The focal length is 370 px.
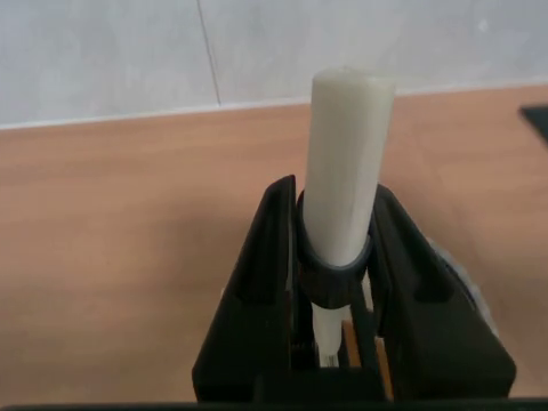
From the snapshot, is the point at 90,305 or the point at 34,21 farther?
the point at 34,21

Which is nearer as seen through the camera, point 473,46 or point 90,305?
point 90,305

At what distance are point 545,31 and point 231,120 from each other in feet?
1.911

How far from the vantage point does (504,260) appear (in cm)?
41.4

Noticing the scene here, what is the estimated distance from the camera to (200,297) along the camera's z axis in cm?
44.0

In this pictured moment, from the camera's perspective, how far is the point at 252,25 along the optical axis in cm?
59.2

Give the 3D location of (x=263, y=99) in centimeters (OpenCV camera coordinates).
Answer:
(-1.8, -19.4, 68.2)

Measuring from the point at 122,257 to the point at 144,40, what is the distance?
34.3cm

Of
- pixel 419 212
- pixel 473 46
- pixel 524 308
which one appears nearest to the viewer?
pixel 524 308

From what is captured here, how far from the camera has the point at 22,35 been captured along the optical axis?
0.577 meters

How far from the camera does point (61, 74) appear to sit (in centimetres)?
62.3

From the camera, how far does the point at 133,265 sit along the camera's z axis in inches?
18.58

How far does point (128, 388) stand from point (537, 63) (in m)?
0.838

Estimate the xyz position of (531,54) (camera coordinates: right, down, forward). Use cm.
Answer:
(47.7, -28.1, 64.5)

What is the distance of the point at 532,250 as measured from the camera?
1.319 feet

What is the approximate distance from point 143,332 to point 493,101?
0.659 meters

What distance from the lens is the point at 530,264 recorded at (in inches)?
15.55
